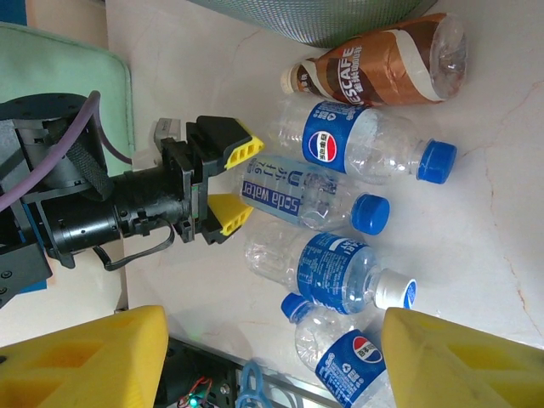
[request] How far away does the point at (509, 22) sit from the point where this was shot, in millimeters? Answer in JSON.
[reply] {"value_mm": 229}
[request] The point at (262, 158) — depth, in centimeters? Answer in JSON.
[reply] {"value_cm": 34.1}
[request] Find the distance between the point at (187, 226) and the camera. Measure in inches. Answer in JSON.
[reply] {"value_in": 12.3}
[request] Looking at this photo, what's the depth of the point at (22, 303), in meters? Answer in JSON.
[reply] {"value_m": 0.621}
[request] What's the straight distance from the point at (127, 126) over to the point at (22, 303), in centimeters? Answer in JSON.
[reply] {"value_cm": 38.7}
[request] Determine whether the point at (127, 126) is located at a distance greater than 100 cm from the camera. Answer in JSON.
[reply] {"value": false}
